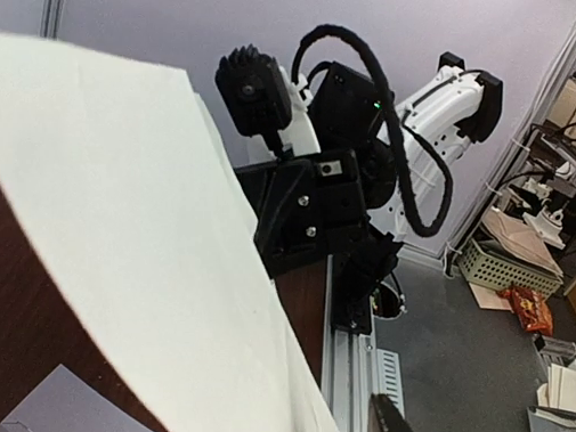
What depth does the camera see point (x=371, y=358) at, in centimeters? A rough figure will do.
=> 55 centimeters
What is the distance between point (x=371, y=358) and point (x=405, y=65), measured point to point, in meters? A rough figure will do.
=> 0.51 meters
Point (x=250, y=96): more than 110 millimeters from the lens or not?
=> yes
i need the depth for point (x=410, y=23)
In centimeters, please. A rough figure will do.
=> 60 centimeters
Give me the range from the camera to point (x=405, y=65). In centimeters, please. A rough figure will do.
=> 64 centimeters
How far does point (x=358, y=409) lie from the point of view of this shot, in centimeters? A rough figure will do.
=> 47 centimeters
